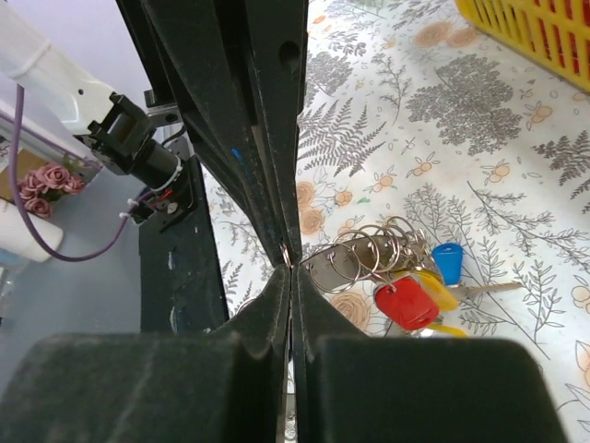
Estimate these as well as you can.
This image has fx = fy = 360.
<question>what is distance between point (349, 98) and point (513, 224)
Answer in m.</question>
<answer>0.246 m</answer>
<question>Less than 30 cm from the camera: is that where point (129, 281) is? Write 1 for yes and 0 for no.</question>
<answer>0</answer>
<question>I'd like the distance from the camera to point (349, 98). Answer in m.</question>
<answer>Approximately 0.426 m.</answer>
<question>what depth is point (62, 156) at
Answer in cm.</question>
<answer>I'd say 75.6 cm.</answer>
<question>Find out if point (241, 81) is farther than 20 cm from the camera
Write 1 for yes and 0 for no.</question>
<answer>0</answer>
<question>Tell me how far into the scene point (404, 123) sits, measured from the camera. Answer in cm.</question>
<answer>Roughly 35.8 cm.</answer>
